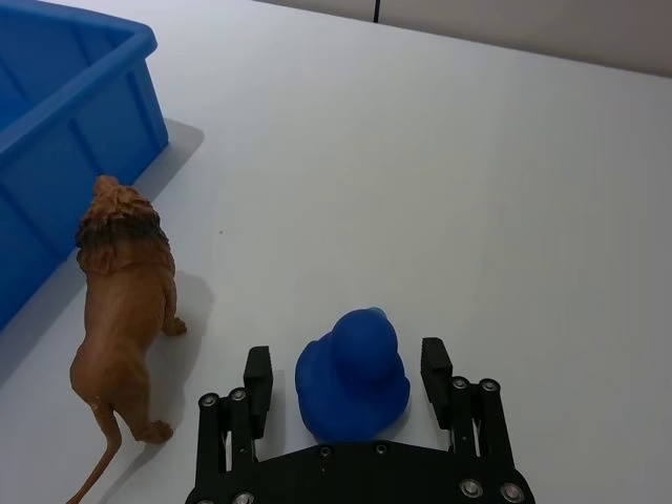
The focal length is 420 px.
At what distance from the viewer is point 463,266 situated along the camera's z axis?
224 millimetres

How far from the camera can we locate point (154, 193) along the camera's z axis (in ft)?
0.82

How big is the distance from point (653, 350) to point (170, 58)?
39.1 cm

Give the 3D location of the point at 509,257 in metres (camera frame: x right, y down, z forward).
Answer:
(0.097, 0.003, 0.228)

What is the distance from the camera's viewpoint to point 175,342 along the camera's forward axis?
19.1cm

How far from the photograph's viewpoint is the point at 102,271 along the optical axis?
0.15m

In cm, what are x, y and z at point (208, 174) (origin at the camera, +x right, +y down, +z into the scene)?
(-7.9, -4.9, 26.1)

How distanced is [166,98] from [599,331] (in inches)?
12.60

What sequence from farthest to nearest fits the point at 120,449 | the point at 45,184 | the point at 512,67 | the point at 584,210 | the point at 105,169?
the point at 512,67 > the point at 584,210 > the point at 105,169 > the point at 45,184 > the point at 120,449

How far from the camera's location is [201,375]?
0.18 meters

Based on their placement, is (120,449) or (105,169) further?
(105,169)

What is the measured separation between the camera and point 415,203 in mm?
252

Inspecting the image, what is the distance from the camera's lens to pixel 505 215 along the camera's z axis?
0.811 ft

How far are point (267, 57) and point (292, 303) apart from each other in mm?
245

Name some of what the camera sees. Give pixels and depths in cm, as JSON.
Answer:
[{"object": "lion", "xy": [124, 315], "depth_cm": 14.5}, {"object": "box", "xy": [62, 138], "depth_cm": 19.0}, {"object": "small blue duck", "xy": [354, 373], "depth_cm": 15.0}]

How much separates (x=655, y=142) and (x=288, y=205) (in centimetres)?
26.8

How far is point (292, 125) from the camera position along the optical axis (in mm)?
296

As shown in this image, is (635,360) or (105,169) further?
(105,169)
